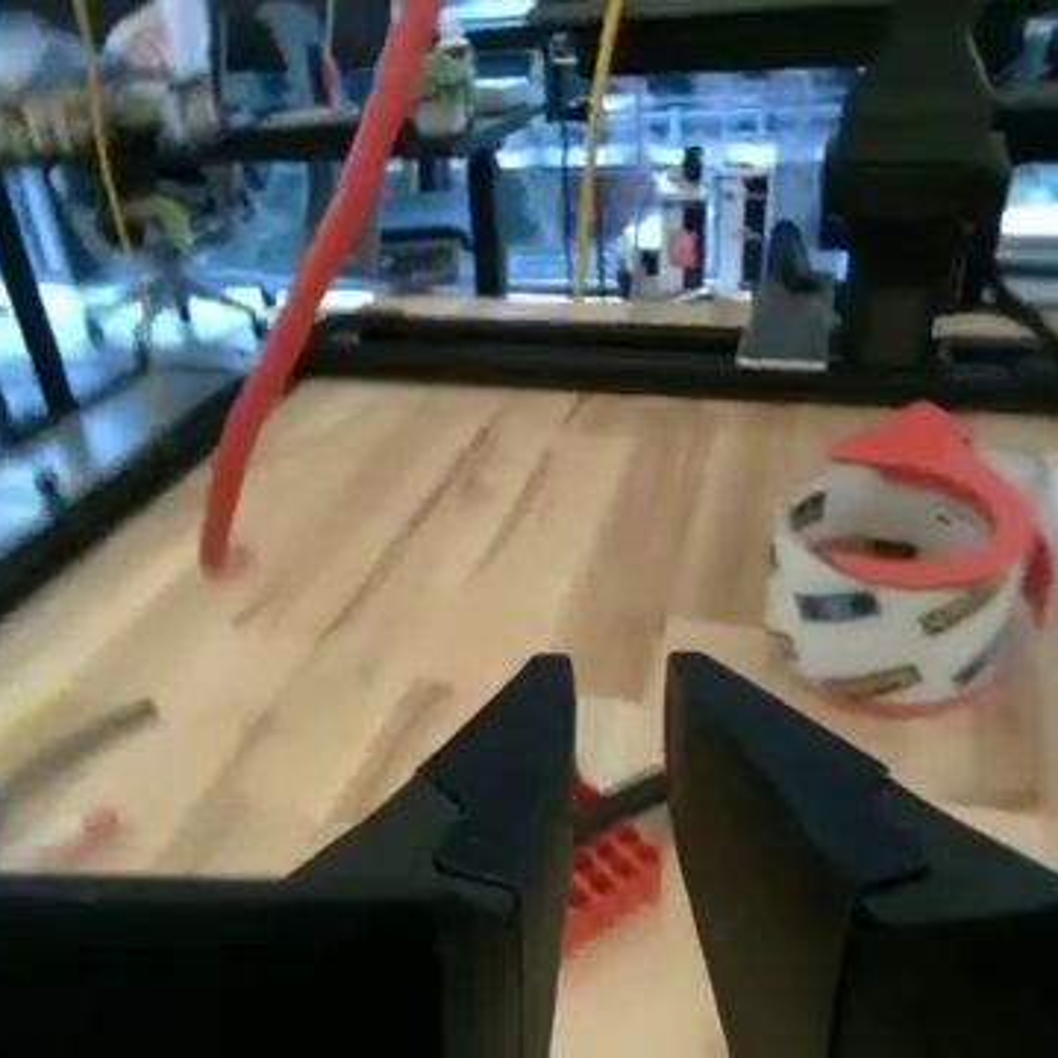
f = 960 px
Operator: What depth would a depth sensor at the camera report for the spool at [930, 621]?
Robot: 29.9 centimetres
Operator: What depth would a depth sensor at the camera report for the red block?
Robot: 25.7 centimetres
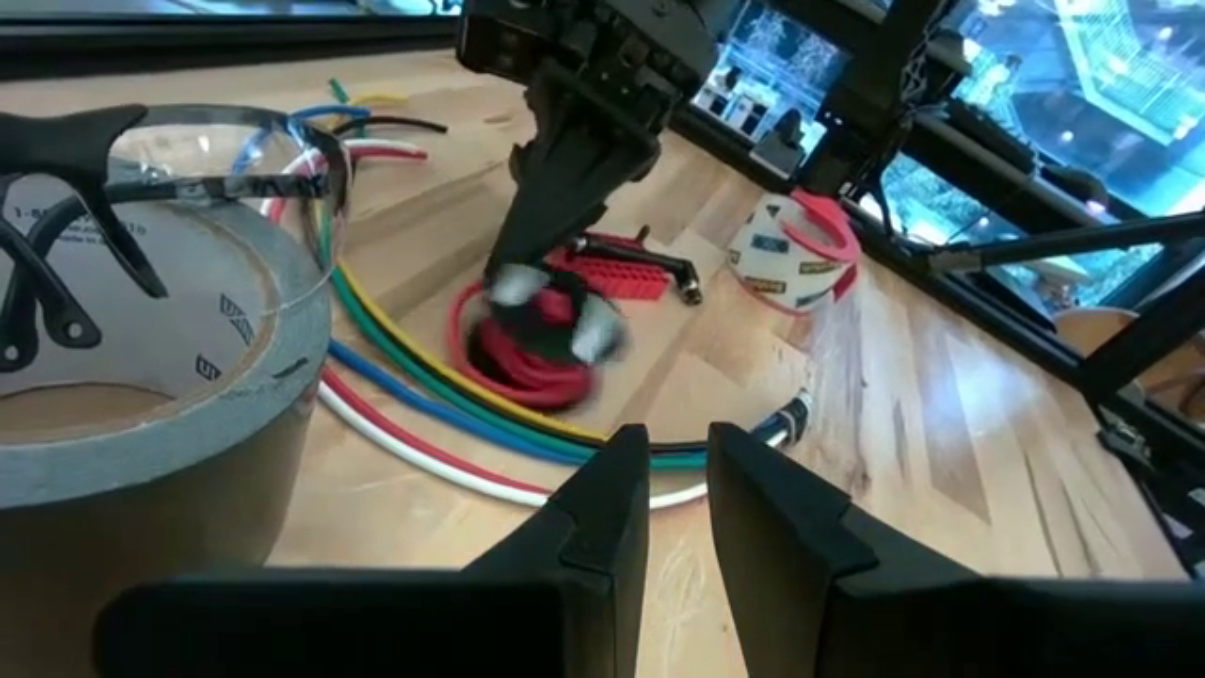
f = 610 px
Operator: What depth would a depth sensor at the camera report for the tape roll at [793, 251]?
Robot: 43.1 centimetres
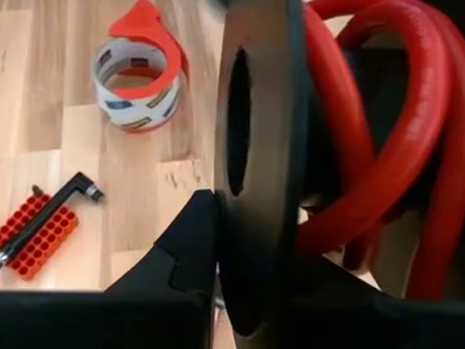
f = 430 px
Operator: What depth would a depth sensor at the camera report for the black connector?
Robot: 37.0 centimetres
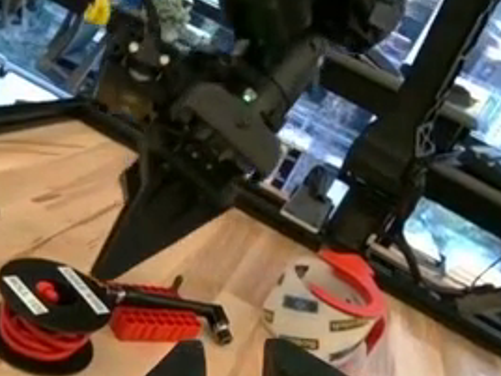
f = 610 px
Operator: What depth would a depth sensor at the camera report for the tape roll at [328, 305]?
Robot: 45.4 centimetres
